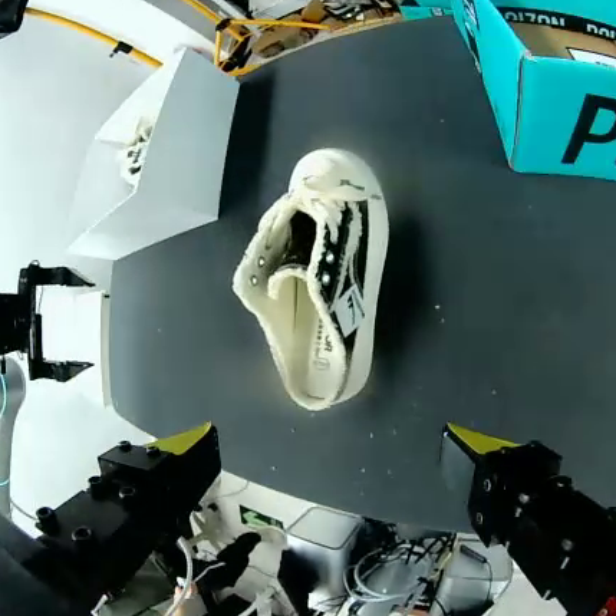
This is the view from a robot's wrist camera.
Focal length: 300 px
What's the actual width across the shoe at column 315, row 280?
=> roughly 13 cm
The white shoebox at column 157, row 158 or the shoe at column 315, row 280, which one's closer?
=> the shoe
